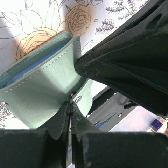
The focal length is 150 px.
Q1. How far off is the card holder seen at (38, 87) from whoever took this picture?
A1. 0.116 metres, roughly.

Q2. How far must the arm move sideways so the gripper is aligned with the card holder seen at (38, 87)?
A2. From here, 0.024 metres to the left.

